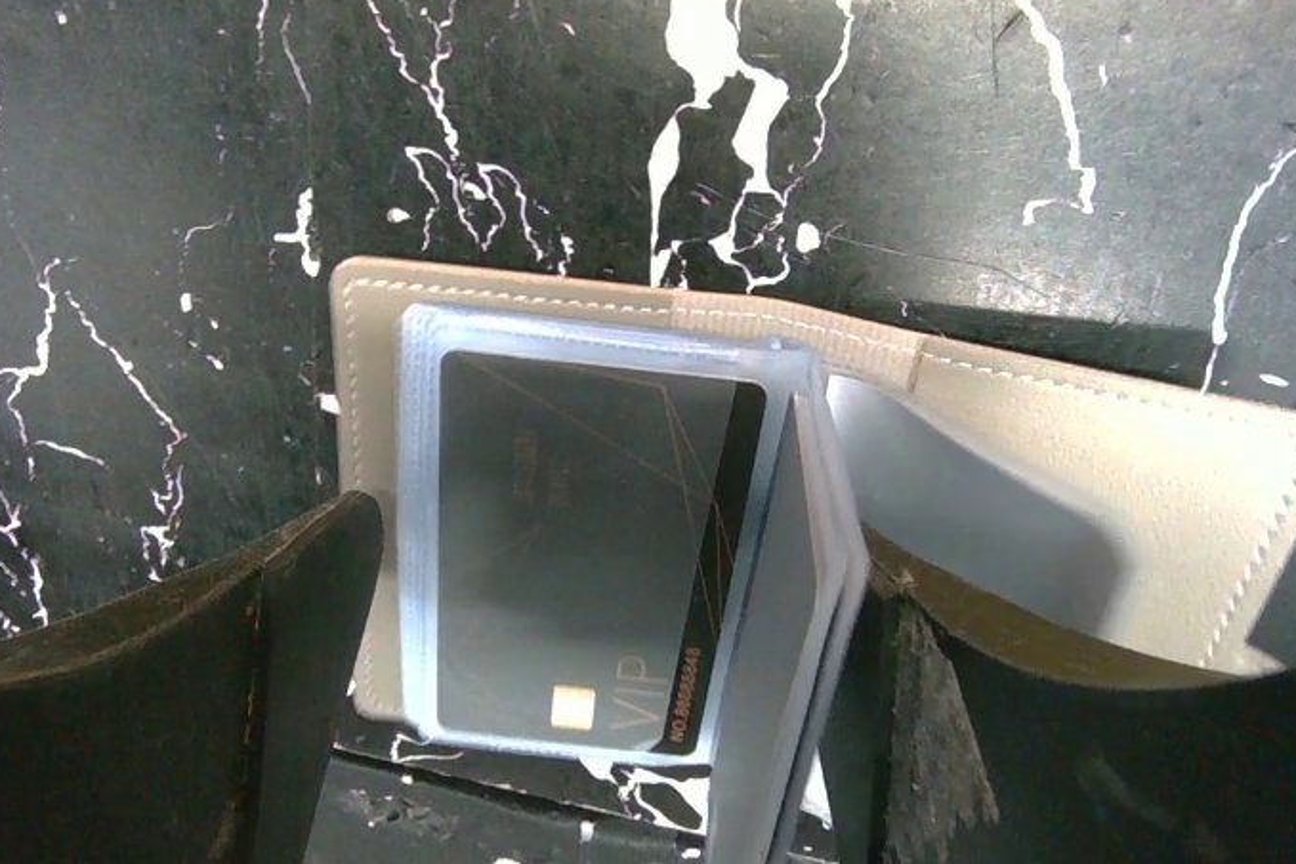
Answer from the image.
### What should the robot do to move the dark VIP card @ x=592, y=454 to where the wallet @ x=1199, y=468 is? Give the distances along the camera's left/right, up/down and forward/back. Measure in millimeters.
103 millimeters to the right, 2 millimeters down and 0 millimeters forward

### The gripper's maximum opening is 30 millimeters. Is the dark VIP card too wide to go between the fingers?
yes

